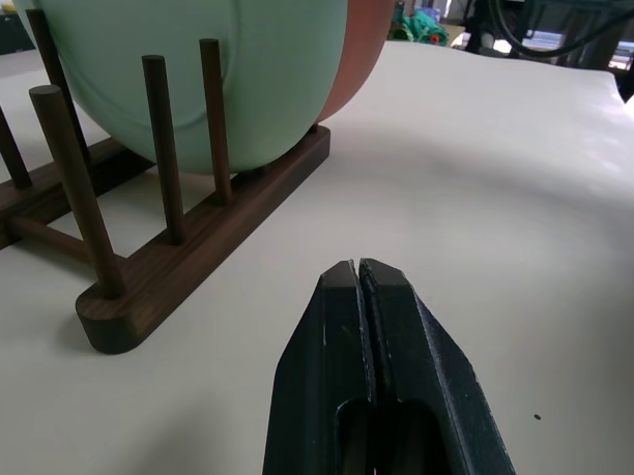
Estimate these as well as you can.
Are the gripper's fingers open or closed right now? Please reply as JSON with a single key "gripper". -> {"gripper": "closed"}
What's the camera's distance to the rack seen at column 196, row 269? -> 0.187 metres.
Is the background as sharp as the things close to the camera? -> No, the background clutter looks blurrier than the nearby rack and gripper.
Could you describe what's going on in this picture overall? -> A dark gripper points out over a white surface from the bottom of the view. To the left, a dark brown wooden rack with upright pegs holds a pale green plate-like item and a salmon-pink one. Some blurry clutter and a dark cable are visible in the background at the upper right.
